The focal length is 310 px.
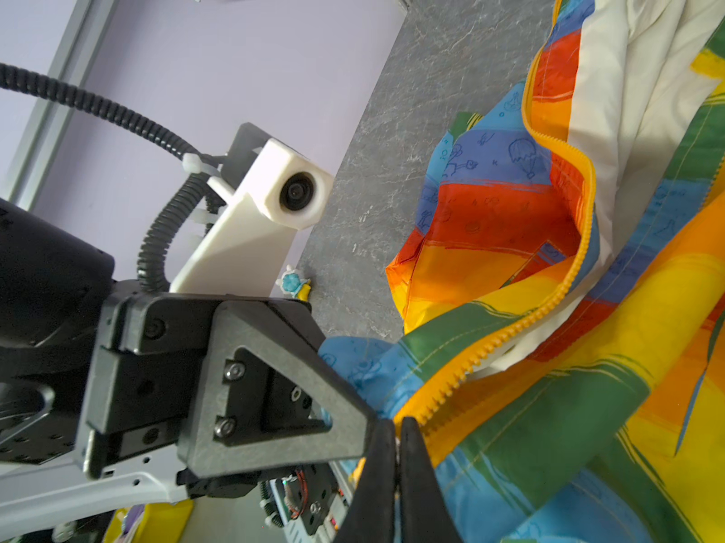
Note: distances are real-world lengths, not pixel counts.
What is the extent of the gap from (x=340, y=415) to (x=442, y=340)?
46 millimetres

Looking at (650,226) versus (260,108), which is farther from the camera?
(260,108)

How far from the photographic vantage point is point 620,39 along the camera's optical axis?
0.693 feet

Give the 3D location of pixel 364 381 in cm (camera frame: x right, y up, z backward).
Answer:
(0.2, -4.1, -12.3)

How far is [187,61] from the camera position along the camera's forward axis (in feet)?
1.633

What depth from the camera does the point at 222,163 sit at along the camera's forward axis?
0.535 ft

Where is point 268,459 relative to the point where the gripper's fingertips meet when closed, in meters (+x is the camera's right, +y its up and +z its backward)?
(-0.045, -0.021, -0.031)

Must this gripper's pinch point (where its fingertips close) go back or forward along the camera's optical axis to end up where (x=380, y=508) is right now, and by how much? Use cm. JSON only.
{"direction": "back", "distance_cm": 3.5}

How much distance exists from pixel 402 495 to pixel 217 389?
98 mm

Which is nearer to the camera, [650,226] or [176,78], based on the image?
[650,226]

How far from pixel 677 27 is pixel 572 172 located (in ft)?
0.456

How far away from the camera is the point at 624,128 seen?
21.3 centimetres

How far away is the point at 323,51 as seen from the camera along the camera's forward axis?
581mm

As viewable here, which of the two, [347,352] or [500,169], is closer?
[347,352]

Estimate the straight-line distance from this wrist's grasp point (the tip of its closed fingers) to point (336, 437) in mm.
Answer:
28

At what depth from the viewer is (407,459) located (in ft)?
0.245

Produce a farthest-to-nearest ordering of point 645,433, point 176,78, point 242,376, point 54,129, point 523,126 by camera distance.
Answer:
point 176,78, point 54,129, point 523,126, point 645,433, point 242,376

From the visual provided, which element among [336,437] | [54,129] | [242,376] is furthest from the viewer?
[54,129]

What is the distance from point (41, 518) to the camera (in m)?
0.293

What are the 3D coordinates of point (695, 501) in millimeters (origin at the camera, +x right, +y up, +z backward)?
(176, -114, -146)

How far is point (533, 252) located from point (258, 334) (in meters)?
0.231

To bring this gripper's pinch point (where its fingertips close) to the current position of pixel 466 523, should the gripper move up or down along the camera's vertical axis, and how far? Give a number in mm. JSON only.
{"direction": "down", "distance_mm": 24}

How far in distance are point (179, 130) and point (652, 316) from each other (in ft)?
2.047

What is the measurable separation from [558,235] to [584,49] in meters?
0.146

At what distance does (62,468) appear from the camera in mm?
305

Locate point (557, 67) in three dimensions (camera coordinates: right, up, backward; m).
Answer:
(0.173, 0.169, -0.247)

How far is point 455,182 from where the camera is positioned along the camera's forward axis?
27.4 cm
